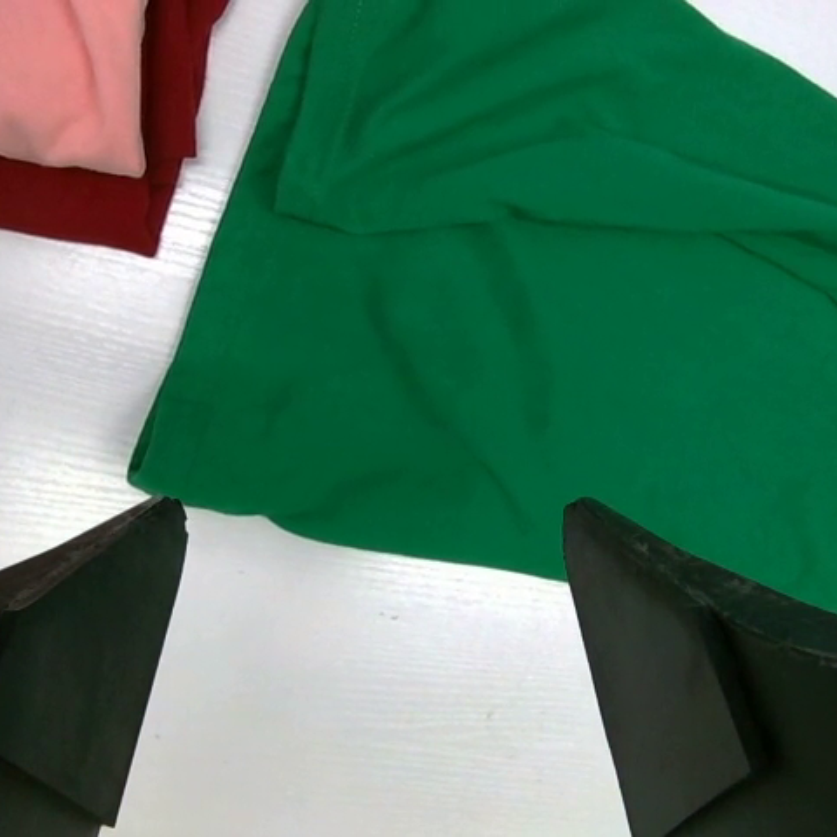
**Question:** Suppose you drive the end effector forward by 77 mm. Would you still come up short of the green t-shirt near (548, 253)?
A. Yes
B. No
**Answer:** A

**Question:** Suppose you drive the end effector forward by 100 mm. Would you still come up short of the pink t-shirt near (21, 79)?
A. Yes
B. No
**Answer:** A

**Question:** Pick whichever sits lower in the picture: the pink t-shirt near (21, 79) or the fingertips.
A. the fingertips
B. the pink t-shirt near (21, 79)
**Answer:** A

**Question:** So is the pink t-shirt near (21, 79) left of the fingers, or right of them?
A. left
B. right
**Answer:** A

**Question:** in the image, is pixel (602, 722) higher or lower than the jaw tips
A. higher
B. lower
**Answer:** B

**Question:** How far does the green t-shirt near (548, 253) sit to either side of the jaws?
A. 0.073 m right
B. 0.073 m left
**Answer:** A

